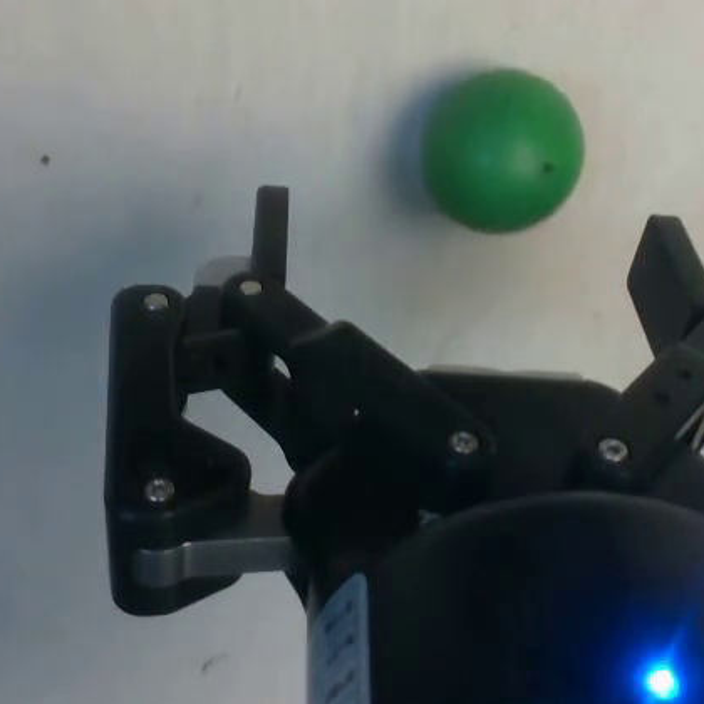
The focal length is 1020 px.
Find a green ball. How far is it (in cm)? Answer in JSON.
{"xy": [505, 151], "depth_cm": 25.4}
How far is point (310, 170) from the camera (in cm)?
29.1
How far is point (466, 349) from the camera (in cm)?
33.4
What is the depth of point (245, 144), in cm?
28.5
